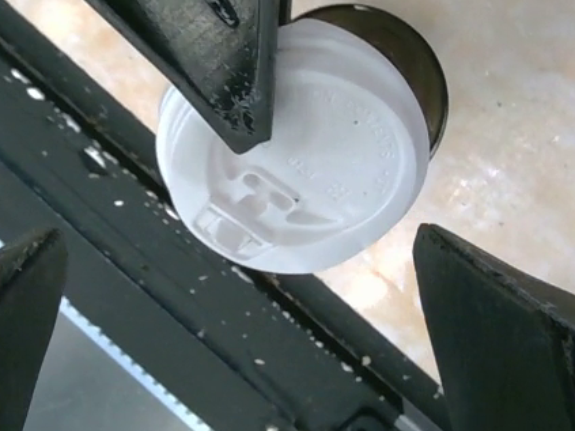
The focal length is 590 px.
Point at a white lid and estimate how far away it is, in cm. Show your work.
Pixel: (288, 207)
Edge pixels: (179, 217), (411, 91)
Apparent size = √((411 - 179)² + (217 - 91)²) = 264 px
True size ≈ 8.3 cm
Depth = focal length · true size / apparent size = 590 · 8.3 / 264 = 18.5 cm
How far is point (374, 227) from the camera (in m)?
0.193
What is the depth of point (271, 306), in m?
0.401
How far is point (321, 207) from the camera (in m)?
0.189
